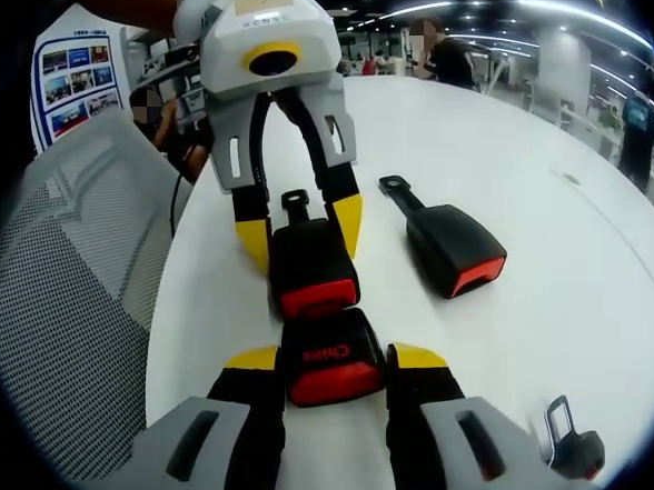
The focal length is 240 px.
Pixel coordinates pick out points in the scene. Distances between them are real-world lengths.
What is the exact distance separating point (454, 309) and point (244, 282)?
6.08 inches

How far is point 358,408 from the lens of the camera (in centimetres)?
10.2

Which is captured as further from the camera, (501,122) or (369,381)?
(501,122)

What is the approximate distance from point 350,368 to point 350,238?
94 millimetres

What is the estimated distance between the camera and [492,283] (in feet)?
0.464

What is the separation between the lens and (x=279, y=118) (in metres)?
0.575

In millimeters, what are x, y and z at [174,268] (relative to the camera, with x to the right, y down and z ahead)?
(-151, 23, 197)

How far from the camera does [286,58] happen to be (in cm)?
8.6

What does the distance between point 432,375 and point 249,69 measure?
0.157m

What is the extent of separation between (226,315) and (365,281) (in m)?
0.103

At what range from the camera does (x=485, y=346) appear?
11.1 centimetres

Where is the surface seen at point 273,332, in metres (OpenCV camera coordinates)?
(-0.035, 0.057, 0.142)

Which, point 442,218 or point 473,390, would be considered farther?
point 442,218

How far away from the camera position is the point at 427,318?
0.134 meters

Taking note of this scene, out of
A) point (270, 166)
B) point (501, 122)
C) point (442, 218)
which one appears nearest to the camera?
point (442, 218)

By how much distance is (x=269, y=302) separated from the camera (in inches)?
6.26

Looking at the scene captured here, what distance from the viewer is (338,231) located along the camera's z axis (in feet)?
0.543

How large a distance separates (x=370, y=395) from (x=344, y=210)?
0.390 feet

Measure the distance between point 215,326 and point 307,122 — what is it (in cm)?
15.7

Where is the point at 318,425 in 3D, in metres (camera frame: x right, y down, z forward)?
(-0.004, 0.095, 0.097)

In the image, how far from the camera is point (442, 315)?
13.4 centimetres

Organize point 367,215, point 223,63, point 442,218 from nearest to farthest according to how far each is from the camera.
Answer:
point 223,63 < point 442,218 < point 367,215
